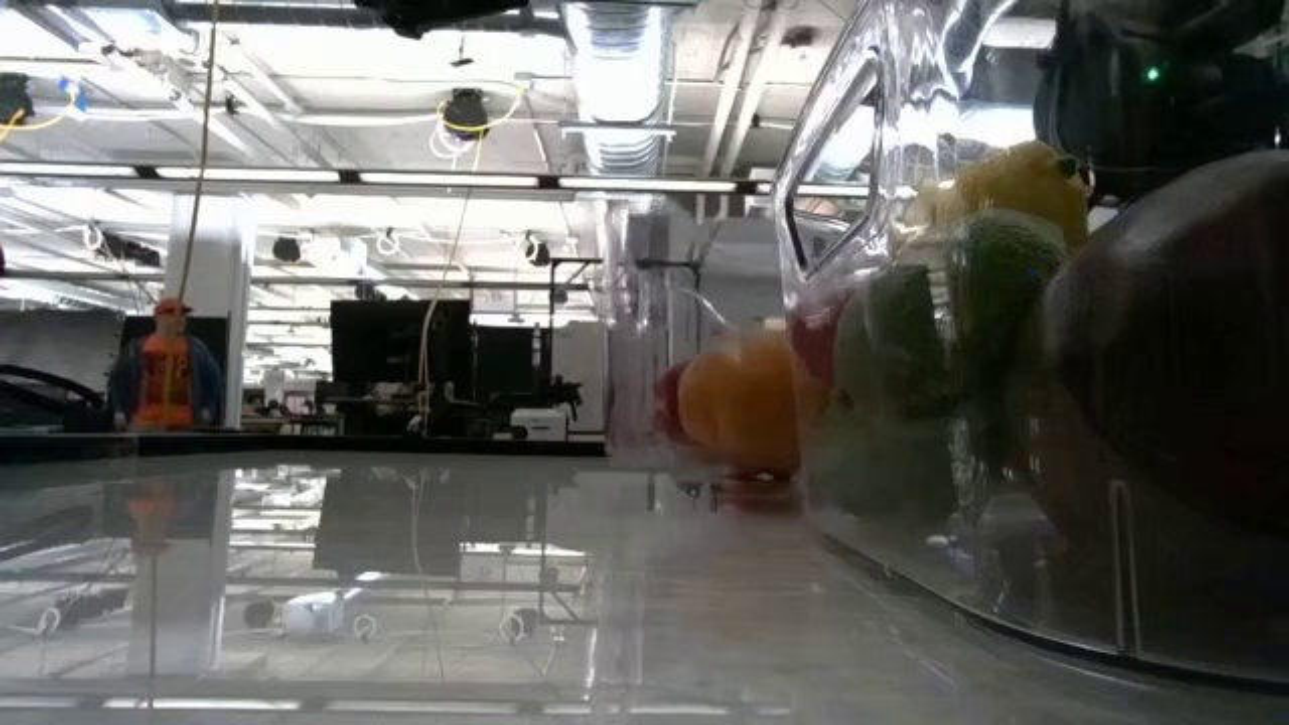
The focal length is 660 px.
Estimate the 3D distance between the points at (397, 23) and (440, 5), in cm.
3.6
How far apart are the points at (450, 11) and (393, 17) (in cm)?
4.3
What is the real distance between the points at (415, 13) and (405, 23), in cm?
1.0
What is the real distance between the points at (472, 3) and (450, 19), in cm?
1.9
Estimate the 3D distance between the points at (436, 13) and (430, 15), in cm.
0.4
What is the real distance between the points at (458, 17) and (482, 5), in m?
0.02
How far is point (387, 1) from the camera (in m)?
0.44
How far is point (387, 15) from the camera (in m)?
0.44
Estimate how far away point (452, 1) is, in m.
0.43
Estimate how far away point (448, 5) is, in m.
0.43
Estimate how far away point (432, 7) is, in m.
0.43
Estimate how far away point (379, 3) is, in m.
0.44
